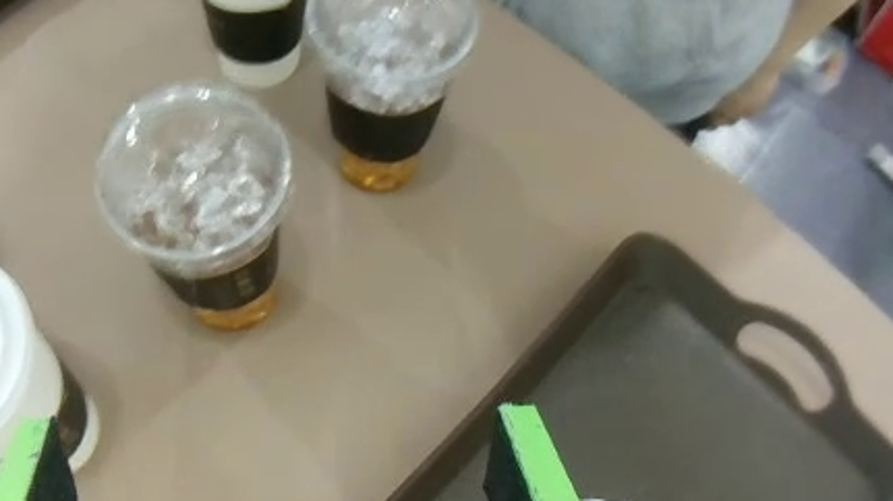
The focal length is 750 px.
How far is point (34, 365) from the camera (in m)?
0.29
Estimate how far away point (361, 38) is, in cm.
36.9
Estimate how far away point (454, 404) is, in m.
0.44
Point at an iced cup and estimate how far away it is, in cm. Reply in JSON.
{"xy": [195, 168], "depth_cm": 31.4}
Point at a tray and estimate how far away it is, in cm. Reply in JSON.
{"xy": [682, 427], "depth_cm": 43.2}
